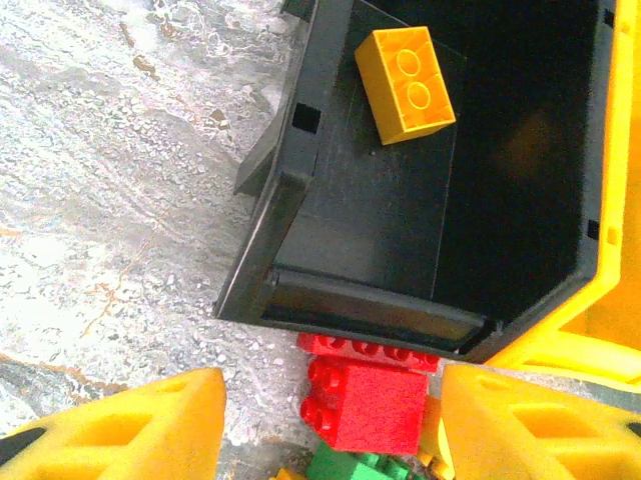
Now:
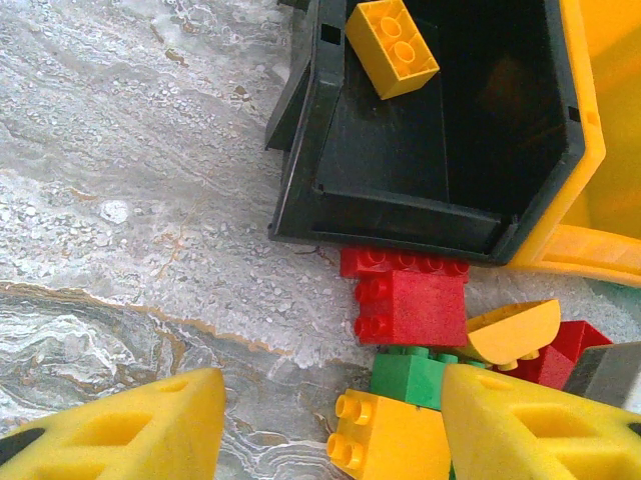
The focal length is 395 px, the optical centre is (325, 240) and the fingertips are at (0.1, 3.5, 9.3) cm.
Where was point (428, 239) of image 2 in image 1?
[397, 333]
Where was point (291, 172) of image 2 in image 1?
[238, 264]
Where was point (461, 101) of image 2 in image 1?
[473, 160]
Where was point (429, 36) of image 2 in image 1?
[454, 70]
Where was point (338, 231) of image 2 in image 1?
[292, 319]
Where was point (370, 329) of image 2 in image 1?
[315, 418]
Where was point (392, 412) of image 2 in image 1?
out of view
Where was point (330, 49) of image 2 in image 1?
[300, 139]
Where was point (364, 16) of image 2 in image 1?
[377, 47]
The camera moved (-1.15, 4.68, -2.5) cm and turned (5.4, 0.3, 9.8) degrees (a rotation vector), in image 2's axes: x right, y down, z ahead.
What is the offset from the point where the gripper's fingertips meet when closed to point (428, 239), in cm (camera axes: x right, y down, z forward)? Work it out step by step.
In image 1: (397, 333)
Lens distortion: small
Corrected for the turn = (397, 333) rotated by (-5.4, -0.3, -9.8) degrees = (415, 359)
Shift in y = 359 - 239 = 120 px
Pixels from centre = 359 - 240 = 119 px
Depth = (focal length * move down - pixels from centre * move ahead) / shift = (395 * 4.68 - 119 * (-2.5)) / 120 = (1848.6 - (-297.5)) / 120 = 2146.1 / 120 = 17.9 cm
Right of the camera = (x - centre x) * depth / focal length = (428 - 325) * 17.9 / 395 = 4.7 cm
Down from the camera = (y - centre y) * depth / focal length = (239 - 240) * 17.9 / 395 = 0.0 cm
From the fingertips = (right, down, depth) - fingertips = (4.7, 0.0, 17.9) - (0.1, 3.5, 9.3) = (4.6, -3.5, 8.6) cm
Between the fingers? no
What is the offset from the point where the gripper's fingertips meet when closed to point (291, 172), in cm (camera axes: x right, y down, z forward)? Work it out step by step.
In image 1: (238, 264)
Lens distortion: small
Corrected for the turn = (238, 264) rotated by (-5.4, -0.3, -9.8) degrees = (243, 316)
Shift in y = 316 - 172 = 144 px
Pixels from centre = 316 - 240 = 76 px
Depth = (focal length * move down - pixels from centre * move ahead) / shift = (395 * 4.68 - 76 * (-2.5)) / 144 = (1848.6 - (-190)) / 144 = 2038.6 / 144 = 14.2 cm
Right of the camera = (x - centre x) * depth / focal length = (291 - 325) * 14.2 / 395 = -1.2 cm
Down from the camera = (y - centre y) * depth / focal length = (172 - 240) * 14.2 / 395 = -2.4 cm
From the fingertips = (right, down, depth) - fingertips = (-1.2, -2.4, 14.2) - (0.1, 3.5, 9.3) = (-1.3, -5.9, 4.9) cm
Between the fingers? no
